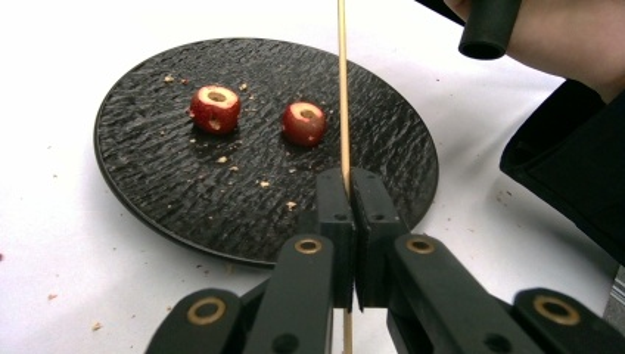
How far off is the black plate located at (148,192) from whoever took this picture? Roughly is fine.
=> 151 mm.
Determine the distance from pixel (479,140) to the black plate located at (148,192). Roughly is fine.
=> 258 mm.
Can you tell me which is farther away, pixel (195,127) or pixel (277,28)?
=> Pixel (277,28).
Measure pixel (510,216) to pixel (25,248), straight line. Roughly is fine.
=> 277 mm.
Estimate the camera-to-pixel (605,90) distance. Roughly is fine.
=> 164 mm.
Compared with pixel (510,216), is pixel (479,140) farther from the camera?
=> Yes.
